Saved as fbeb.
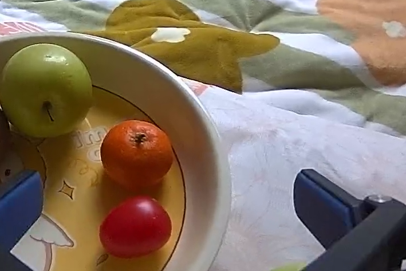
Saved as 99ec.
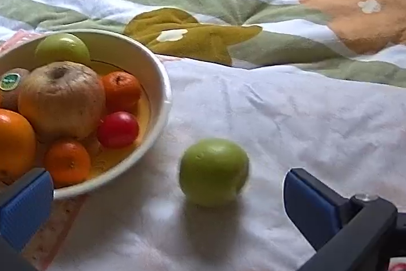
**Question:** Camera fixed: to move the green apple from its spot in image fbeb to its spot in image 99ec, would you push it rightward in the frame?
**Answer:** Yes

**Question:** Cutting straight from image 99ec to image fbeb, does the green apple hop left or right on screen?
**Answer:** Left

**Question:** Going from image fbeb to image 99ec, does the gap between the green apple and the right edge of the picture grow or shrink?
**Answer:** Shrink

